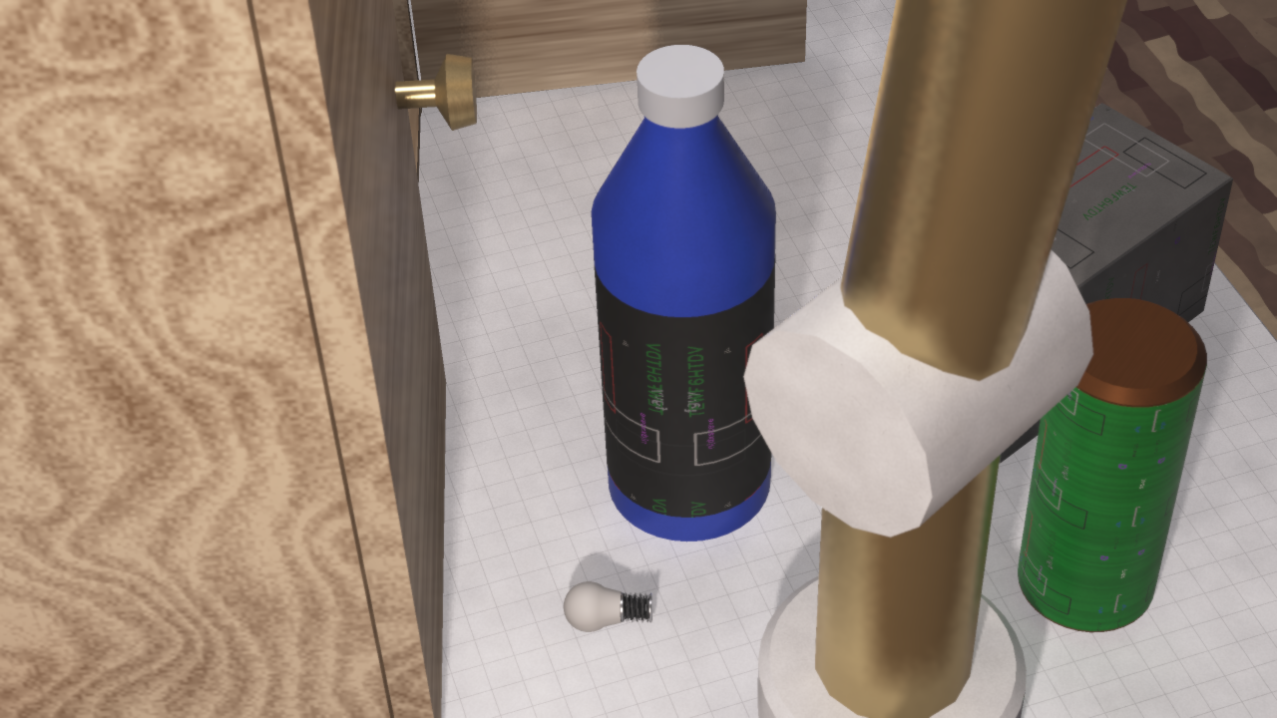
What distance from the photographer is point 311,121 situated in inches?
21.70

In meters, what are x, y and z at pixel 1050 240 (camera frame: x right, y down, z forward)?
(0.115, -0.033, 0.579)

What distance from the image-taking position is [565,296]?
940 millimetres

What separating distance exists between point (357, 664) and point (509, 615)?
110 mm

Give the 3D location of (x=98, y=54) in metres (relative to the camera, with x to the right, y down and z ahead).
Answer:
(-0.137, -0.077, 0.526)

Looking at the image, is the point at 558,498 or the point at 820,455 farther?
the point at 558,498

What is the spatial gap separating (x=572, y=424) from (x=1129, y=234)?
0.245m

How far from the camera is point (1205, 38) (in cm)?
258.8

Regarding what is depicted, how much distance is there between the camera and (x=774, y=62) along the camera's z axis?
41.38 inches

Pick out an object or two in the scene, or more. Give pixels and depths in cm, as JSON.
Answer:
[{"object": "can", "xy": [1111, 469], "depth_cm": 72.7}, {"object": "bulb", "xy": [604, 606], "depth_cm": 79.4}]

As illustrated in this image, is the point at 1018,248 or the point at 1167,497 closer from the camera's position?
the point at 1018,248

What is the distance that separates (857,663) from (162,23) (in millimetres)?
332

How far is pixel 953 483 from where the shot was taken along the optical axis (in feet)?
2.010

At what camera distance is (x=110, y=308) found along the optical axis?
0.588 metres

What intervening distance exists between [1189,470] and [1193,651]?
0.094 meters

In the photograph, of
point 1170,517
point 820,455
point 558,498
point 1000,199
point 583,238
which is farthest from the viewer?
point 583,238

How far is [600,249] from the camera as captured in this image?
749 mm

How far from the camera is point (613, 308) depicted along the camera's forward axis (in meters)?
0.761
